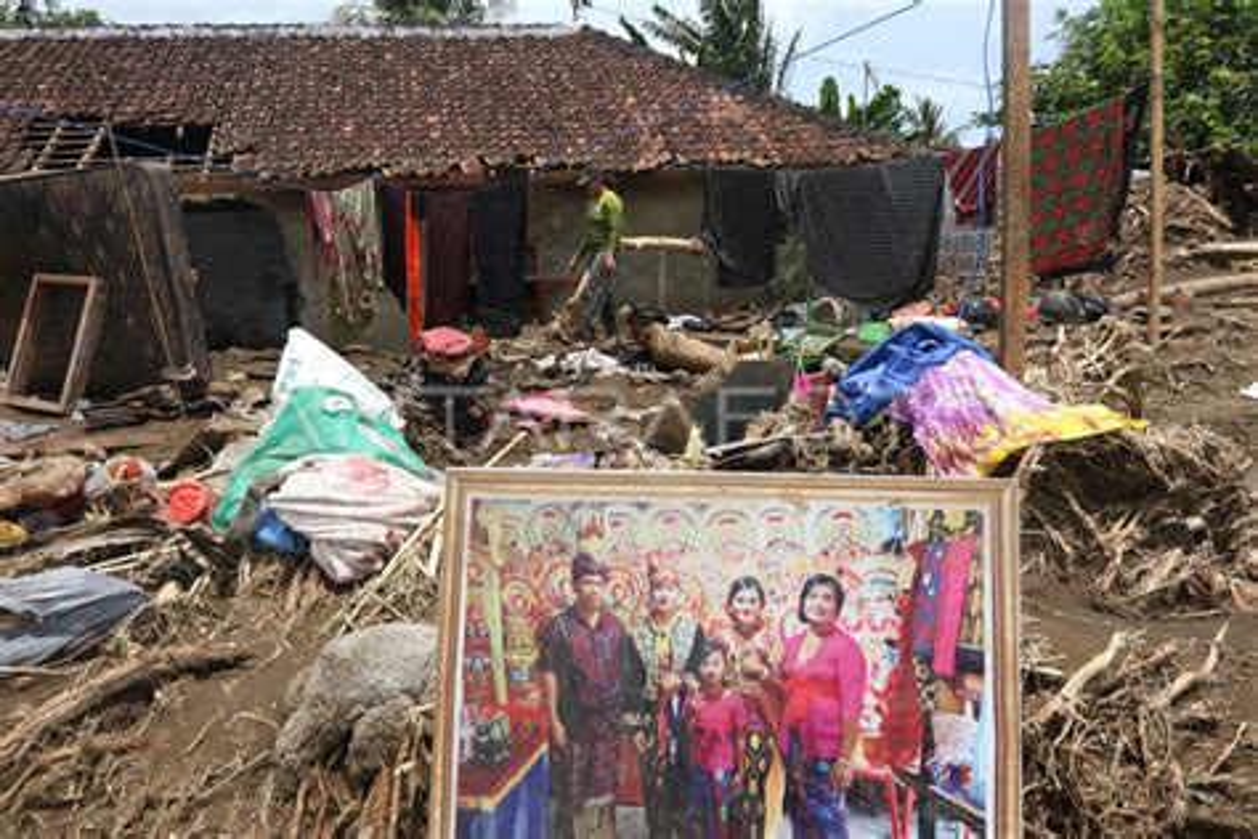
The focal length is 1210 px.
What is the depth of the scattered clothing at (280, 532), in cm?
477.3
